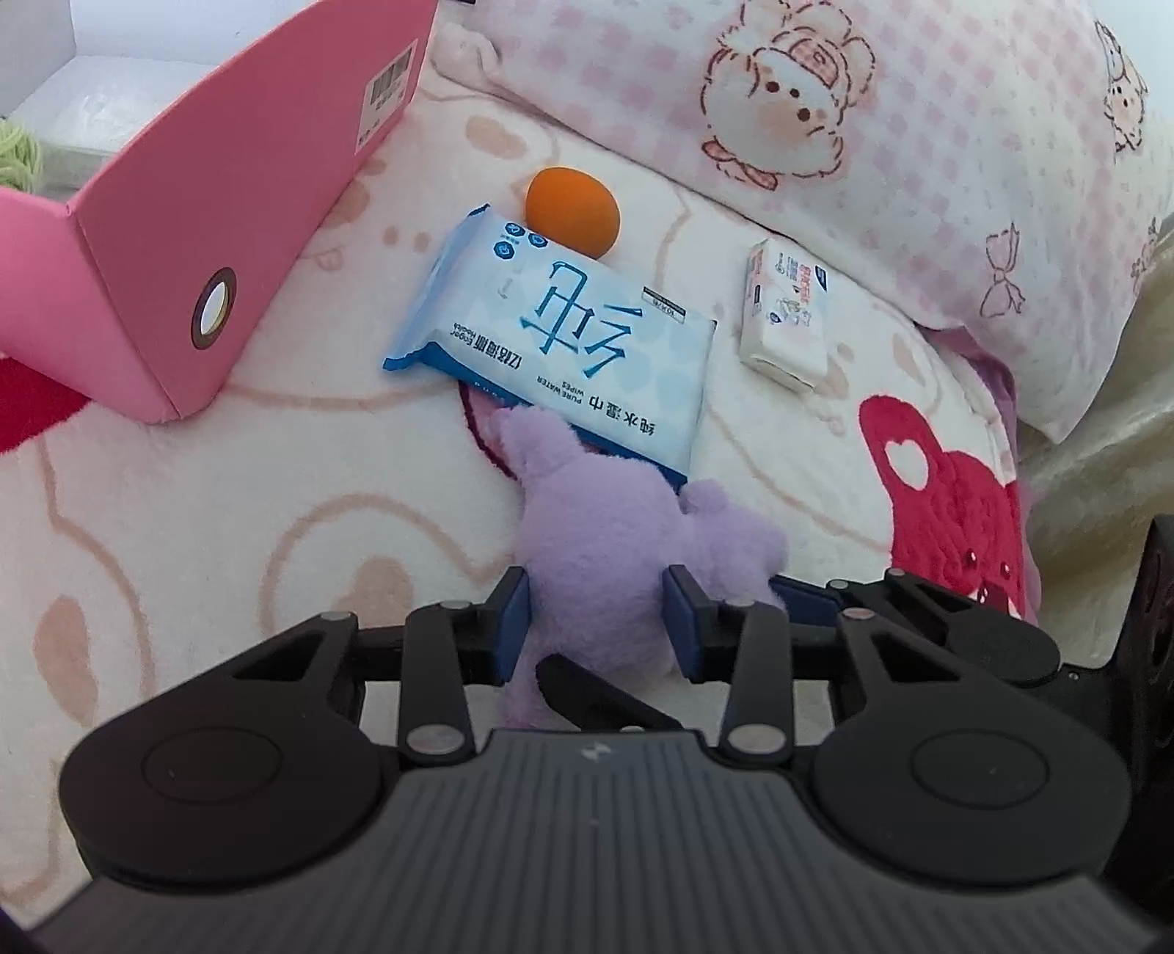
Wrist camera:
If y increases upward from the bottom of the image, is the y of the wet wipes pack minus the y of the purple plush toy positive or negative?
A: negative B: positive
B
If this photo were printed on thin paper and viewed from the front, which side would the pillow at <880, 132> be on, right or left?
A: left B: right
B
